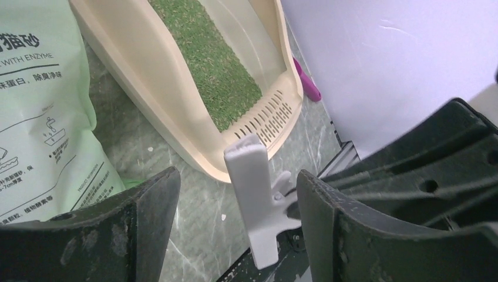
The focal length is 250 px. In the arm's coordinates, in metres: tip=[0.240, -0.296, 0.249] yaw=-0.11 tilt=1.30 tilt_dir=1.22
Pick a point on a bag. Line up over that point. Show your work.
Bag: at (59, 176)
Where the gripper would land: (237, 172)
Error right in the image ≈ -0.077 m
Error up in the image ≈ 0.005 m
Image right, in the arm's axes = (cos(yaw), sin(yaw)) = (cos(-0.11), sin(-0.11)) = (0.994, -0.110)
Image up, in the arm's axes = (-sin(yaw), cos(yaw)) = (0.110, 0.994)
Move = error right × image right + error up × image up = -0.077 × (0.994, -0.110) + 0.005 × (0.110, 0.994) = (-0.076, 0.013) m
Goal = tip + move = (0.240, -0.296) + (-0.076, 0.013) = (0.164, -0.283) m
Distance to move = √((-0.076)² + 0.013²) = 0.077 m
Already lined up (within 0.02 m)? 0.077 ≥ 0.02, so no
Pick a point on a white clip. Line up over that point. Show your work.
White clip: at (263, 201)
Where the gripper would land: (237, 172)
Error right in the image ≈ 0.011 m
Error up in the image ≈ -0.017 m
Image right, in the arm's axes = (cos(yaw), sin(yaw)) = (cos(-0.11), sin(-0.11)) = (0.994, -0.110)
Image up, in the arm's axes = (-sin(yaw), cos(yaw)) = (0.110, 0.994)
Move = error right × image right + error up × image up = 0.011 × (0.994, -0.110) + (-0.017) × (0.110, 0.994) = (0.009, -0.018) m
Goal = tip + move = (0.240, -0.296) + (0.009, -0.018) = (0.249, -0.314) m
Distance to move = √(0.009² + (-0.018)²) = 0.02012 m
Already lined up (within 0.02 m)? 0.02012 ≥ 0.02, so no
